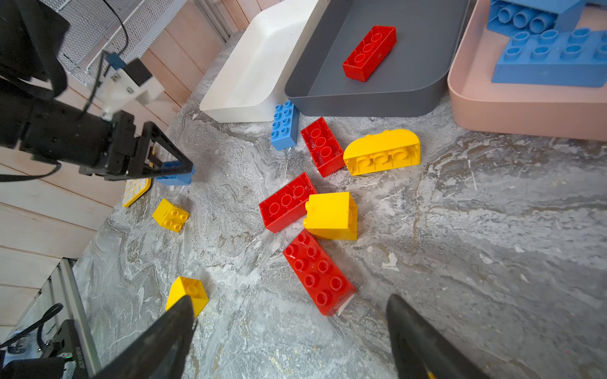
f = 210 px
The photo shows the blue brick at <515, 16>, relative to the blue lego at <285, 125>, on the right.
In this picture, the grey tray at <346, 20> is positioned, with respect to the blue brick at <515, 16>, to the left.
the grey tray at <346, 20> is the destination; in depth from the camera, the blue brick at <515, 16> goes farther
Toward the blue brick at <515, 16>, the blue lego at <285, 125> must move in the image in this vertical direction: up.
